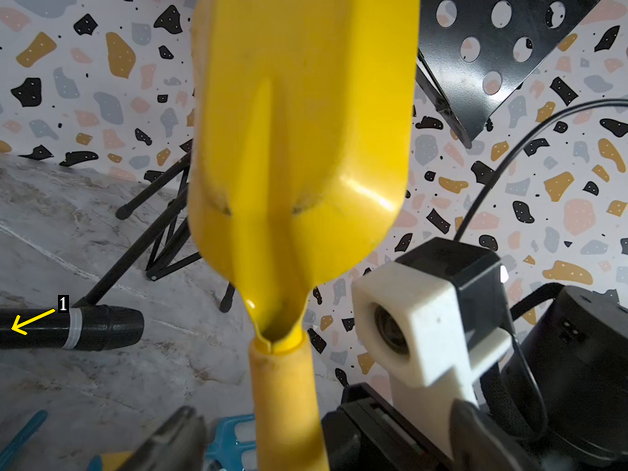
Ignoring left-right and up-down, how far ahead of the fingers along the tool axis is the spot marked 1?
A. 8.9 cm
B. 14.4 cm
B

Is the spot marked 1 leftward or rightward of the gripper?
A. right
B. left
B

